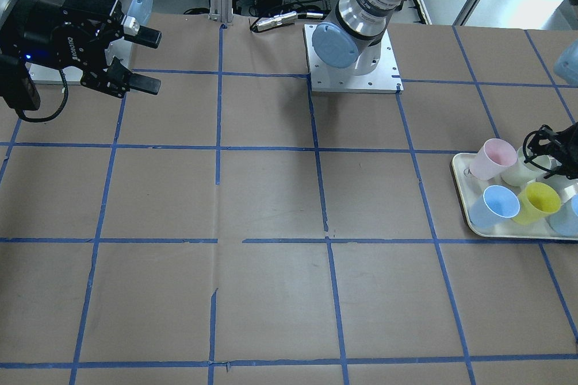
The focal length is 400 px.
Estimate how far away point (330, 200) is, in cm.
91.1
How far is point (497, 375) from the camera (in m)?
0.745
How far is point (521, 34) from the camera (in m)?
1.219
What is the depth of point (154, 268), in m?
0.814
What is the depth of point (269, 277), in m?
0.818
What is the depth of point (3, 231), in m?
0.838
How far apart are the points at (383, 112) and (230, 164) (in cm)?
43.4
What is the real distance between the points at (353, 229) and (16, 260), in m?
0.706
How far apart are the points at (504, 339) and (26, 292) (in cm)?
93.2
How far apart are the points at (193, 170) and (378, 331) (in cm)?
52.2
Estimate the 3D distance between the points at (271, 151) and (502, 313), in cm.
59.2
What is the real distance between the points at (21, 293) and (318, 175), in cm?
66.9
